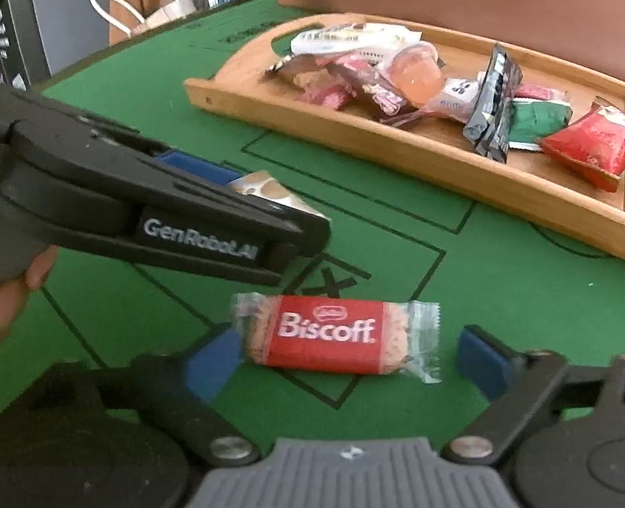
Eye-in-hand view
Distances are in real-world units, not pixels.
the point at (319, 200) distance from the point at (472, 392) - 13 cm
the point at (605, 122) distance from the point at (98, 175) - 26 cm
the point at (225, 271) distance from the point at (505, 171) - 16 cm
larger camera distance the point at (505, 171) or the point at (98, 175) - the point at (505, 171)
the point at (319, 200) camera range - 23 cm
